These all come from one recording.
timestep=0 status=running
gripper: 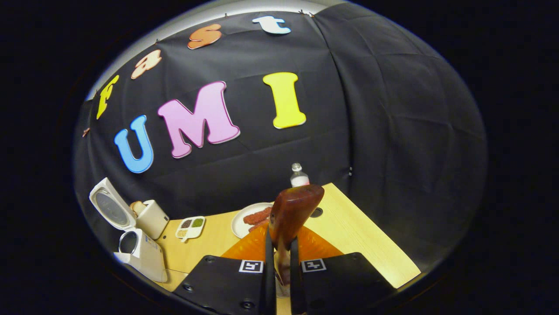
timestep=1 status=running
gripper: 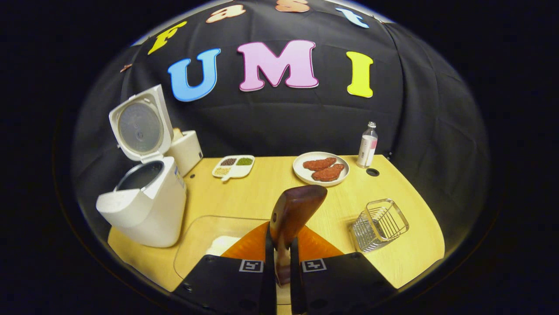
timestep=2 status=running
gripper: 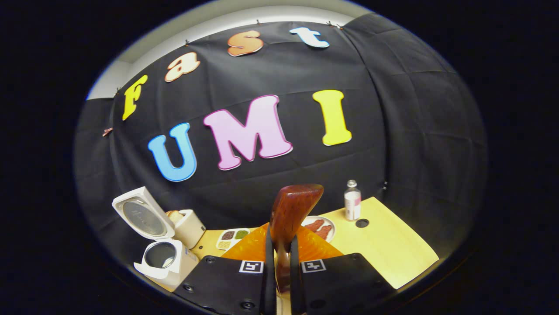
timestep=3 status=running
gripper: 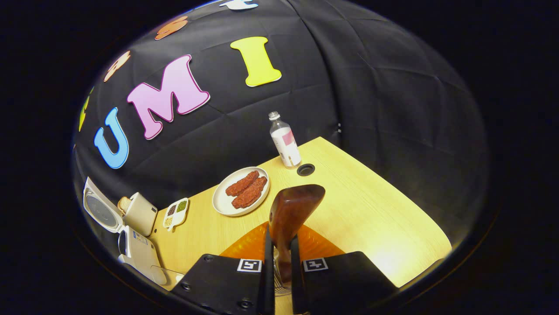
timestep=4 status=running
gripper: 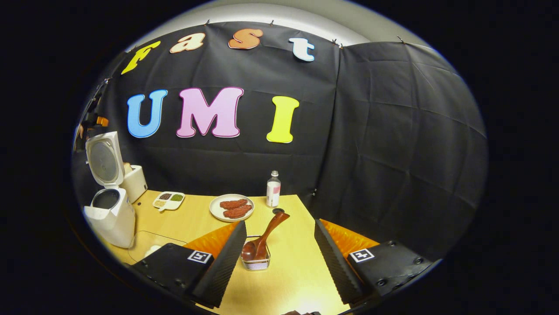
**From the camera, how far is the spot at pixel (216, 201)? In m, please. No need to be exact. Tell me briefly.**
Roughly 0.59 m from the viewpoint.

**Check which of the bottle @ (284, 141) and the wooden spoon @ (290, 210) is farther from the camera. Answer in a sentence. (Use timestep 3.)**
The farther one is the bottle.

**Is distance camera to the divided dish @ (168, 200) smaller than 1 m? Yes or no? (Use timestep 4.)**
yes

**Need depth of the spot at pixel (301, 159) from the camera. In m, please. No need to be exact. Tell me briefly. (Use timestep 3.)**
Somewhere near 0.48 m.

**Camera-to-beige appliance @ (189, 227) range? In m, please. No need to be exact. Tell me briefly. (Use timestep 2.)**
Close to 0.47 m.

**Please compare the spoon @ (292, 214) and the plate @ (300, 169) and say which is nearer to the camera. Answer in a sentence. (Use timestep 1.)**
The spoon is in front.

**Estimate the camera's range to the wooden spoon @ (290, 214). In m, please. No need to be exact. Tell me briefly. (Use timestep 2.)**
Close to 0.08 m.

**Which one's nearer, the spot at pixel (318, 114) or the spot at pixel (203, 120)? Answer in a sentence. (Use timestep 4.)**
The spot at pixel (203, 120) is nearer the lens.

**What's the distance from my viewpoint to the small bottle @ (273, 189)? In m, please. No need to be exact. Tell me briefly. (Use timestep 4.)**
Roughly 0.60 m from the viewpoint.

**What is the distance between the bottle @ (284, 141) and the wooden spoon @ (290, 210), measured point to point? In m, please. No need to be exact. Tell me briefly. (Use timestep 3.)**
0.32 m

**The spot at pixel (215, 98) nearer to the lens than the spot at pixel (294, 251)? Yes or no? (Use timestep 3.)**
no

